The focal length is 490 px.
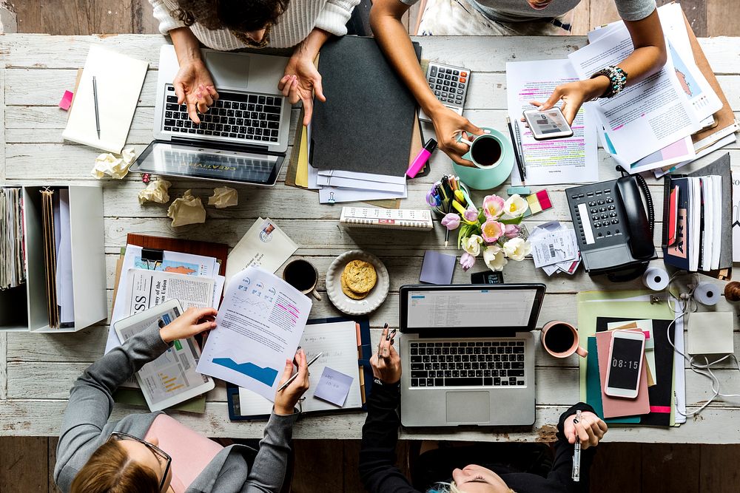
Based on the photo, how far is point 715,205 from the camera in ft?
4.42

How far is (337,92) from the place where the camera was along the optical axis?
4.68 feet

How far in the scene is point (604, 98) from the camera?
1.43 m

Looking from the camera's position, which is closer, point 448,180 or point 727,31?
point 448,180

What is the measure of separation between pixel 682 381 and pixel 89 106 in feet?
6.18

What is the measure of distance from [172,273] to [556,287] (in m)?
1.12

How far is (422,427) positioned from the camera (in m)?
1.42

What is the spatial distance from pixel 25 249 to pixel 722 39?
198 centimetres

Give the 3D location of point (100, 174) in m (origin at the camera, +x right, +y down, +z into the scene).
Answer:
(-0.78, -0.21, 1.41)

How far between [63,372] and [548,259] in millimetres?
1442

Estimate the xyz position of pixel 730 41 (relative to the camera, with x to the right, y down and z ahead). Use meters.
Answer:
(1.03, -0.59, 1.41)

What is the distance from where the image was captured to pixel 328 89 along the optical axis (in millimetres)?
1426

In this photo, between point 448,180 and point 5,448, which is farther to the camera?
point 5,448

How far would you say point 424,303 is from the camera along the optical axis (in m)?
1.29

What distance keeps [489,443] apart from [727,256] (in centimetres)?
87

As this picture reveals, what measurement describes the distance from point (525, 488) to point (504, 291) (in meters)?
0.57

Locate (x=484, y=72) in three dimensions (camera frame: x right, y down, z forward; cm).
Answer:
(34, -51, 144)

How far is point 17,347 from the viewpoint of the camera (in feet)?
4.69

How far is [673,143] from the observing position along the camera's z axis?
140 cm

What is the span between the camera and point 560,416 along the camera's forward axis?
1.41 metres

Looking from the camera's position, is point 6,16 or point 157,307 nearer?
point 157,307
